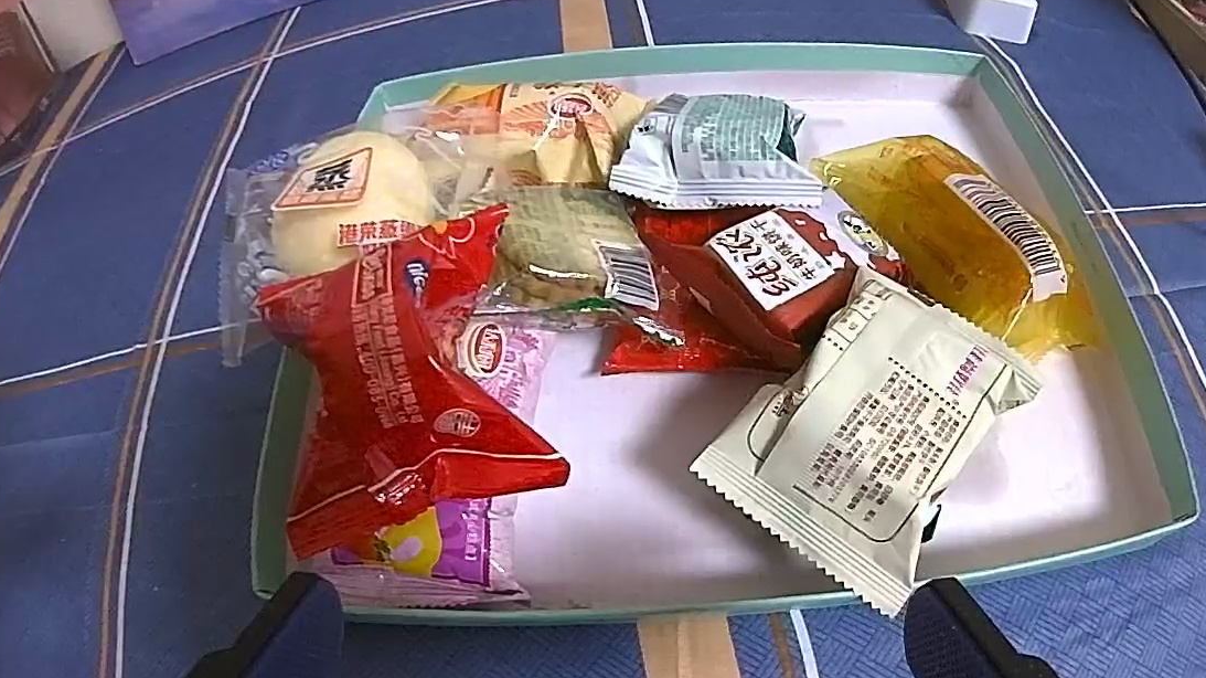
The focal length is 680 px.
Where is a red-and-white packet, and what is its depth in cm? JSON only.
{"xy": [399, 436], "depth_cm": 14.0}
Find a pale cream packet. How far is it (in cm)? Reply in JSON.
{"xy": [841, 461], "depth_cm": 16.2}
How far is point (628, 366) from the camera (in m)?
0.215
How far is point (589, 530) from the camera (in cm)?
20.4
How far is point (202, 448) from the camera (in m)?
0.230
